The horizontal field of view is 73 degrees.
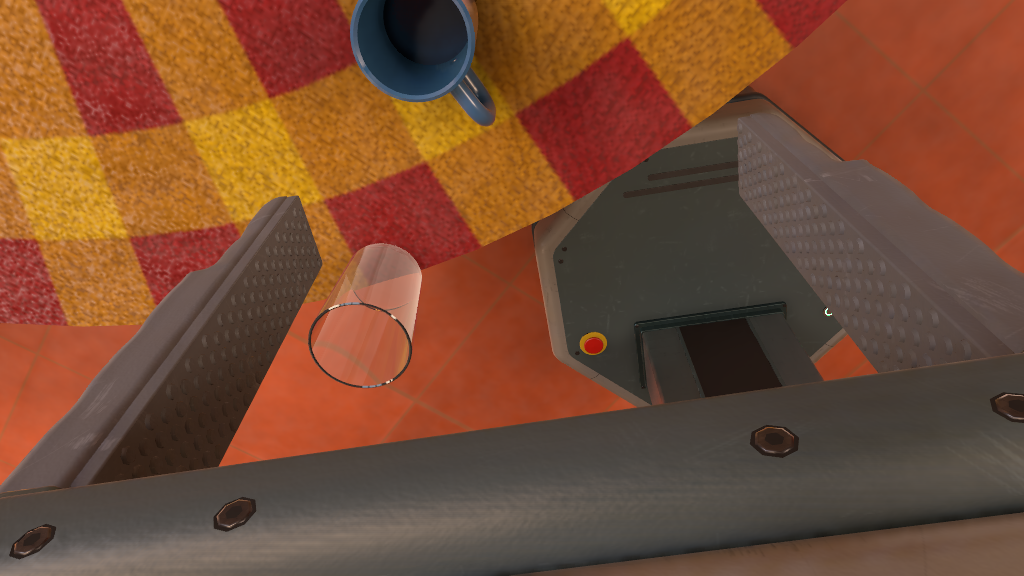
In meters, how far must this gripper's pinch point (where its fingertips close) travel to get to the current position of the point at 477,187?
0.314

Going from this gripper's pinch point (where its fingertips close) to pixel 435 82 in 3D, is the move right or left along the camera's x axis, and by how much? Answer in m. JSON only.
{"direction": "left", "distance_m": 0.049}

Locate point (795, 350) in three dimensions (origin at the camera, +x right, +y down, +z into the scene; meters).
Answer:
(0.436, 0.096, 1.061)

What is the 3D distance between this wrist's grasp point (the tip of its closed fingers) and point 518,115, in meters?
0.297

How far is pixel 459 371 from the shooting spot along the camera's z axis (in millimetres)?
1562

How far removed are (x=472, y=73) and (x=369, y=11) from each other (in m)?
0.078

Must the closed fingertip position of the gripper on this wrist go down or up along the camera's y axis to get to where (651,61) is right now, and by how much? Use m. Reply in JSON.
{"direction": "up", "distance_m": 0.126}

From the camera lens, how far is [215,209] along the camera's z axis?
52.5cm

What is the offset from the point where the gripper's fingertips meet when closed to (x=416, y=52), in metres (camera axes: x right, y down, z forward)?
(-0.066, -0.130, 0.255)

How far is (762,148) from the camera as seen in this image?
0.578ft

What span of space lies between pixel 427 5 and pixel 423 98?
8.6 cm

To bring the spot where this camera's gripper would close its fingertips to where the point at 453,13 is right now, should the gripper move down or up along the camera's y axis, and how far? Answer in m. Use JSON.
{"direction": "up", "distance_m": 0.151}

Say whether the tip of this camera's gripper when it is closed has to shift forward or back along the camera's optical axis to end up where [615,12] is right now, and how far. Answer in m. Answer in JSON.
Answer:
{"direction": "forward", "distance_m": 0.248}

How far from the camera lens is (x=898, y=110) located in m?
1.264

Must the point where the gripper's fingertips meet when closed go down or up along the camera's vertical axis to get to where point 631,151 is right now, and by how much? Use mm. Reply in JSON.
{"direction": "up", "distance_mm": 71}

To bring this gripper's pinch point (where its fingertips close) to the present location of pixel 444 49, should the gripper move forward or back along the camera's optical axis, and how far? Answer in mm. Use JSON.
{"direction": "forward", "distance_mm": 254}

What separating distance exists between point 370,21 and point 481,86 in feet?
0.265

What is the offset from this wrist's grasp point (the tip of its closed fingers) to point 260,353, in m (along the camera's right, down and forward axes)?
(-0.062, 0.044, -0.041)

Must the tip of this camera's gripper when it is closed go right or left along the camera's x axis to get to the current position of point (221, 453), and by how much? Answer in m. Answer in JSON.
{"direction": "left", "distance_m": 0.061}

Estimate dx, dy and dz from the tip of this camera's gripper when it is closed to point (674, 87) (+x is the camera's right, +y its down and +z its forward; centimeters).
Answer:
(11.0, -11.1, 27.2)
